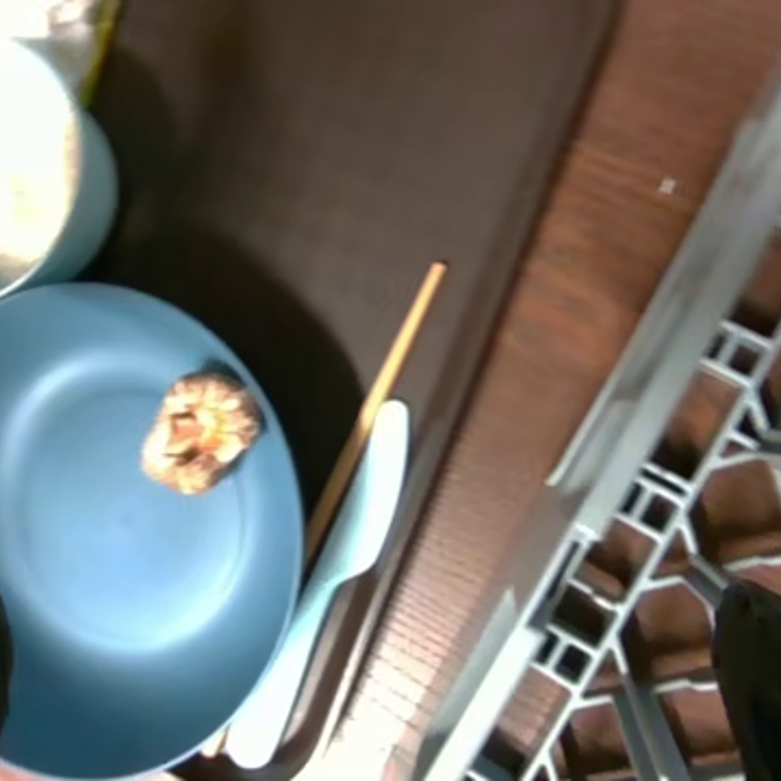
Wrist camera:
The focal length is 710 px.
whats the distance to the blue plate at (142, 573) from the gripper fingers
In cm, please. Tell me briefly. Looks like 26 cm.
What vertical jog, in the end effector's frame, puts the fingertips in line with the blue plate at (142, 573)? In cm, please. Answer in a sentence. Go 14 cm down.
